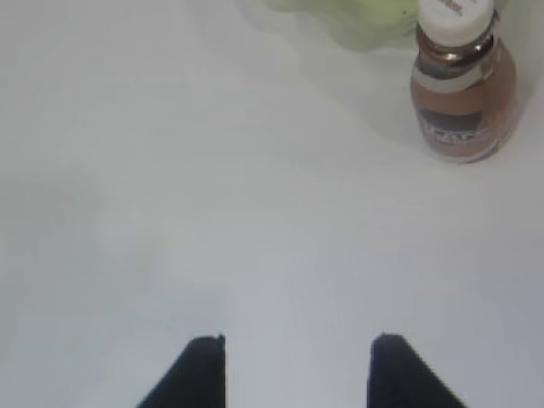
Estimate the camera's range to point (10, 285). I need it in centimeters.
Roughly 52.6 cm.

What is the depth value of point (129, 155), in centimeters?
The camera is 51.9 cm from point (129, 155).

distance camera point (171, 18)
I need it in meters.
That's 0.535 m.

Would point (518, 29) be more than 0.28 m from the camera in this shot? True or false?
true

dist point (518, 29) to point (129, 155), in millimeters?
Looks like 291 mm.

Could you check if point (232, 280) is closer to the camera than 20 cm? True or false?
false

